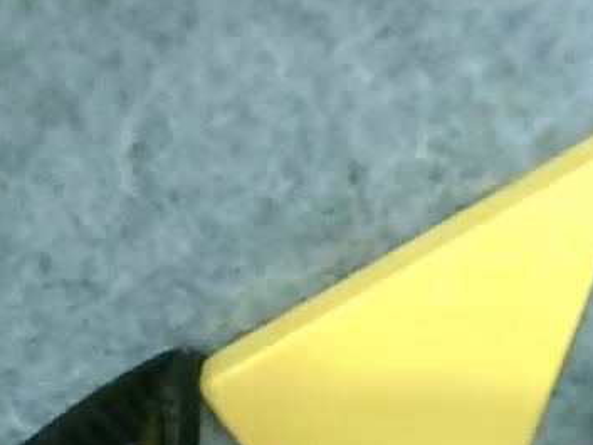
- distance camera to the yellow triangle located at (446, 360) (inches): 4
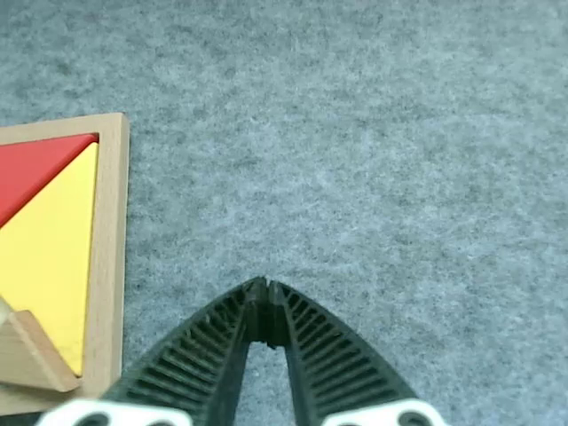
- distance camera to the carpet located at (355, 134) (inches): 7
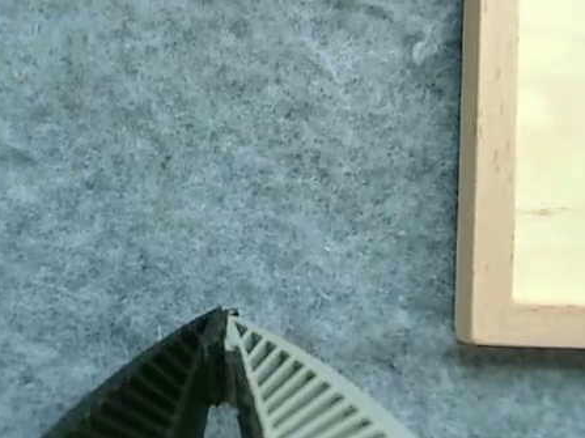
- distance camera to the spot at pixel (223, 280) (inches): 5
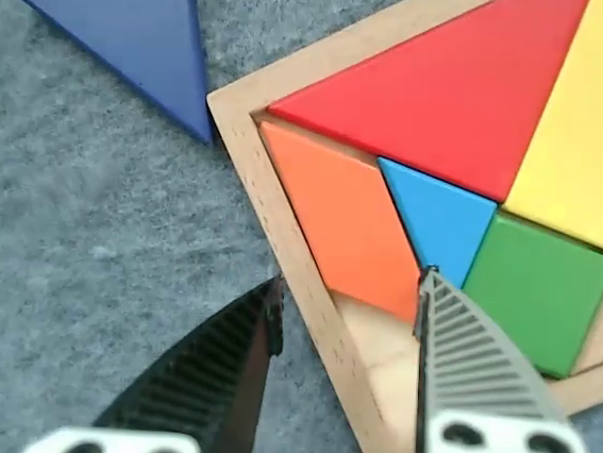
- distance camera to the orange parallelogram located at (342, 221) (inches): 5
